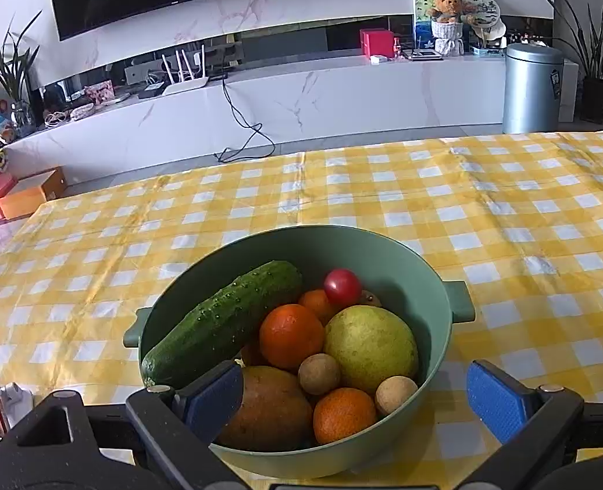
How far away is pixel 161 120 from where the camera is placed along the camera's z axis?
1.779 metres

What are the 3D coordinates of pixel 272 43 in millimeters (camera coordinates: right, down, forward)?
(-156, -944, 1891)

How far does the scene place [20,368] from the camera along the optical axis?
1.199 feet

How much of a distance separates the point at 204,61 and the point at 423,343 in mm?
1894

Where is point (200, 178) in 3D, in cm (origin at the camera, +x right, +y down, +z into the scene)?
(-15.6, -10.2, 65.4)

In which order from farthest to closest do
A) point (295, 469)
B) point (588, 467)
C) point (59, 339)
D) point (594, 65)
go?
point (594, 65) > point (59, 339) > point (295, 469) > point (588, 467)

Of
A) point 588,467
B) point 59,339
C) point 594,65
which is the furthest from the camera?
point 594,65

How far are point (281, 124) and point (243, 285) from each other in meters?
1.617

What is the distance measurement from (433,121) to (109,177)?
4.934ft

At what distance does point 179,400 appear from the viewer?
100mm

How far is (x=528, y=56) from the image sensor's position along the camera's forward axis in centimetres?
141.6

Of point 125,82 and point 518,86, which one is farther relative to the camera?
point 125,82

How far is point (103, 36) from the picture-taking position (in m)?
1.784

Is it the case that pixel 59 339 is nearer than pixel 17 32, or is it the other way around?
pixel 59 339

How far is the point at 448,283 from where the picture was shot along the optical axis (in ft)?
0.856

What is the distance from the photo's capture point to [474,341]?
318 mm

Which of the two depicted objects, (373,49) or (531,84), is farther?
(373,49)

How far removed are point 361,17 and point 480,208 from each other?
1669mm

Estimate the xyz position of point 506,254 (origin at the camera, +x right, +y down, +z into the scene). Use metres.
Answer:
(0.202, 0.009, 0.396)

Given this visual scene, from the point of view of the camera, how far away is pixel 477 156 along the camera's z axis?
59.3 cm

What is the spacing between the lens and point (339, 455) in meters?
0.196

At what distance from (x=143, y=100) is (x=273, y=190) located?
145.0 cm

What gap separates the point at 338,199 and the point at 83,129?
1705 millimetres
